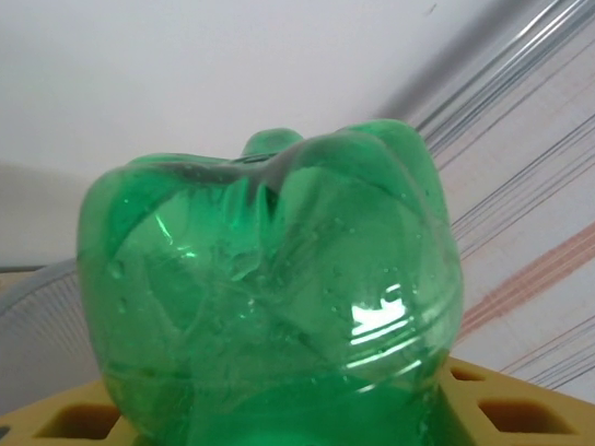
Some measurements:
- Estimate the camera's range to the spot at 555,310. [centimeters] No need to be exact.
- Somewhere near 54 centimeters.
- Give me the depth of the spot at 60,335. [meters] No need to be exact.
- About 0.20 meters from the camera.
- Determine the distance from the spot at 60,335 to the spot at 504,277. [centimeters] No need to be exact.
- They're about 54 centimeters apart.
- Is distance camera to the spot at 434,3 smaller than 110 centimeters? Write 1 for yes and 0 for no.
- 1
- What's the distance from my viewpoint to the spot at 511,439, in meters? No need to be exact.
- Close to 0.06 meters.
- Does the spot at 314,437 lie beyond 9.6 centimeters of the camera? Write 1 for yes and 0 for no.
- 0
